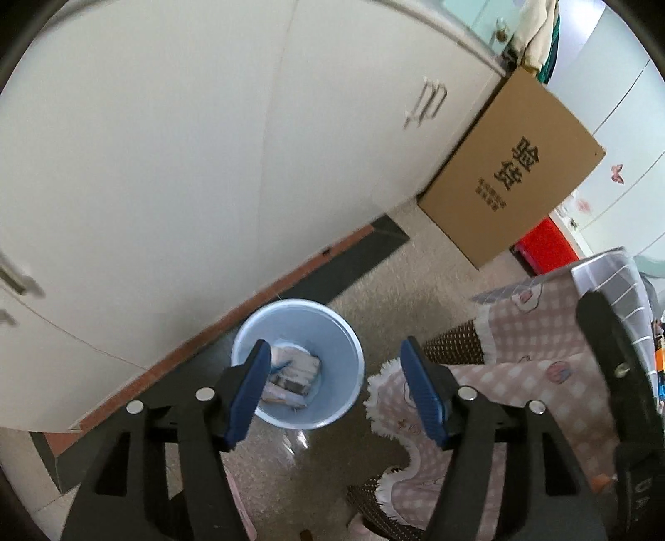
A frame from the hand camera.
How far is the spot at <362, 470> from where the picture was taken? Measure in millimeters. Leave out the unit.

569

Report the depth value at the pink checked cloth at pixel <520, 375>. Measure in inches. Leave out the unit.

7.4

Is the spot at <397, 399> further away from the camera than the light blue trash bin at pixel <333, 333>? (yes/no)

no

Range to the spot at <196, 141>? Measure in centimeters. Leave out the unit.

20.8

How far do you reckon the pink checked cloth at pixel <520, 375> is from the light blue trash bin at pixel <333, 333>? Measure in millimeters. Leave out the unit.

389

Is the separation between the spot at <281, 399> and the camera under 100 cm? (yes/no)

yes

